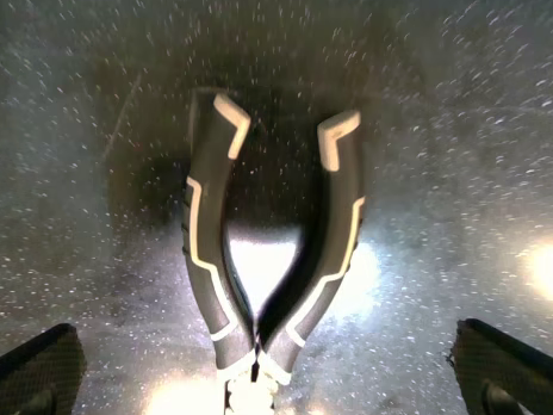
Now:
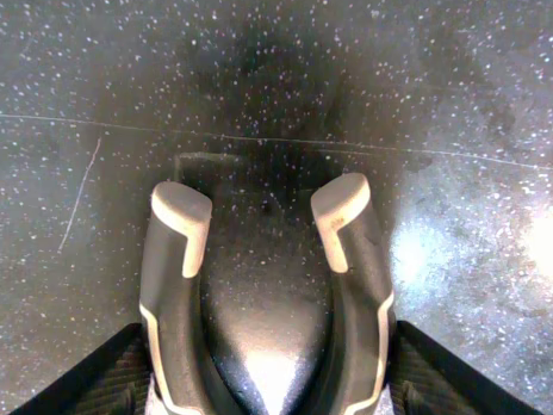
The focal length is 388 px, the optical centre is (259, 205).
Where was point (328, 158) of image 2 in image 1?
[299, 95]
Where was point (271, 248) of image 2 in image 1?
[258, 161]
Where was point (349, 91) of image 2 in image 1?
[314, 48]
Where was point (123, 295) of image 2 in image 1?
[147, 196]
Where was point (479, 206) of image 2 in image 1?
[404, 136]
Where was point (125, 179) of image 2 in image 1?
[156, 105]
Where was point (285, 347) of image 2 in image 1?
[266, 241]
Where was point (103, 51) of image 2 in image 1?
[147, 12]
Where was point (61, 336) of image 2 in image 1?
[97, 228]
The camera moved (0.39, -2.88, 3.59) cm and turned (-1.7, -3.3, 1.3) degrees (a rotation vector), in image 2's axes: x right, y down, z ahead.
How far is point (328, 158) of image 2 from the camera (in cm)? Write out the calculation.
In image 1: (299, 95)
Lens distortion: small
Corrected for the turn = (299, 95) rotated by (1.7, 3.3, -1.3) degrees = (320, 80)
Disparity in y = 80 - 158 = -78 px
Pixels from centre = 80 - 205 = -125 px
Depth = (focal length * move down - pixels from centre * move ahead) / disparity = (388 * (-2.88) - (-125) * 3.59) / (-78) = (-1117.44 - (-448.75)) / (-78) = -668.69 / (-78) = 8.6 cm
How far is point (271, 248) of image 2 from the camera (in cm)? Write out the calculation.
In image 1: (258, 161)
Lens distortion: small
Corrected for the turn = (258, 161) rotated by (1.7, 3.3, -1.3) degrees = (279, 149)
Disparity in y = 149 - 248 = -99 px
Pixels from centre = 149 - 205 = -56 px
Depth = (focal length * move down - pixels from centre * move ahead) / disparity = (388 * (-2.88) - (-56) * 3.59) / (-99) = (-1117.44 - (-201.04)) / (-99) = -916.4 / (-99) = 9.3 cm
